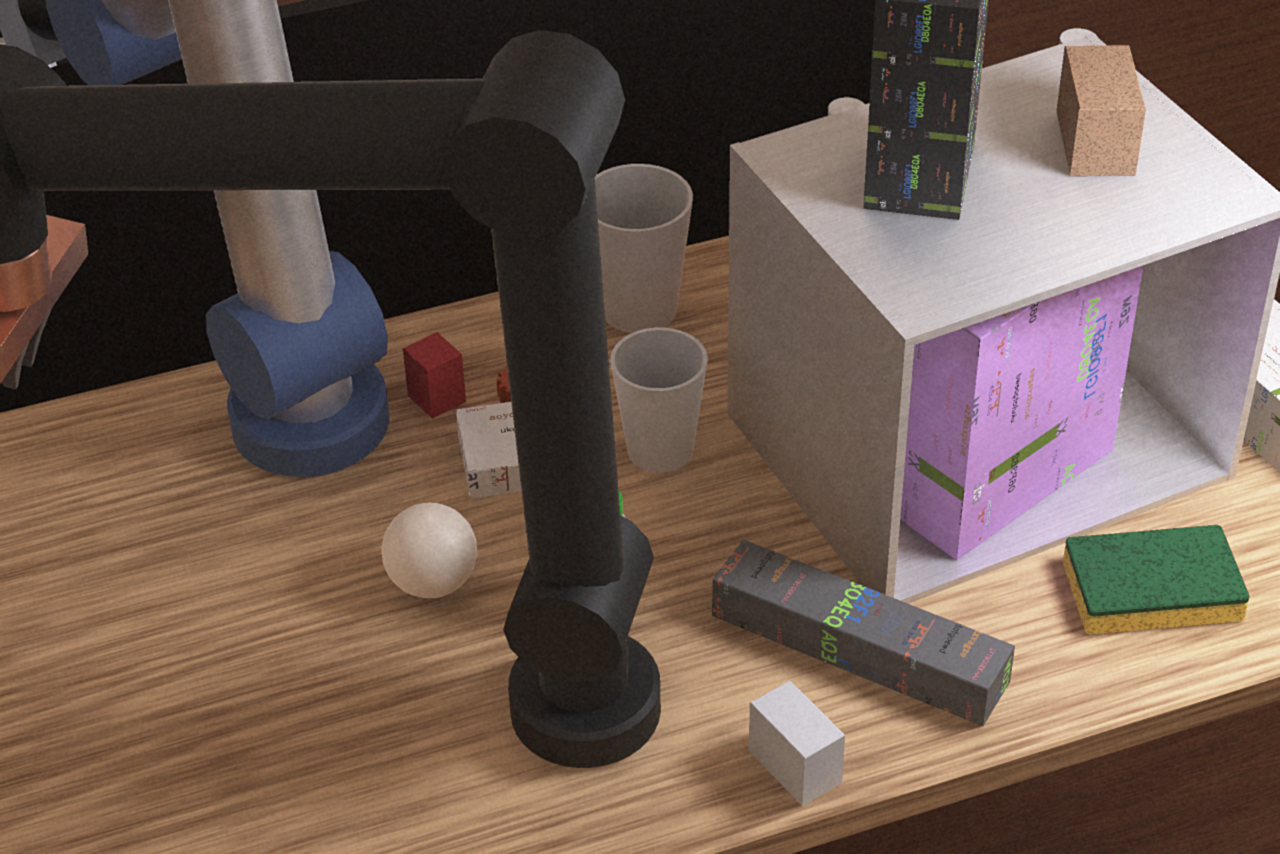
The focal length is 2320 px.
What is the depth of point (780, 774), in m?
1.501
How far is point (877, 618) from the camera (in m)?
1.562
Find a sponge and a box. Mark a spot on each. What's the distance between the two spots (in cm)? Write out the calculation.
Sponge: pixel (1155, 579), depth: about 160.2 cm
Box: pixel (1014, 410), depth: about 158.6 cm
Difference in the image plane: about 15.4 cm
Depth difference = 160.2 - 158.6 = 1.6 cm
Distance = sqrt(difference in the image plane^2 + depth difference^2) = sqrt(15.4^2 + 1.6^2) = 15.5 cm
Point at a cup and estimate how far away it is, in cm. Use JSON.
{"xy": [646, 253], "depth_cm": 177.8}
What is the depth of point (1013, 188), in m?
1.561
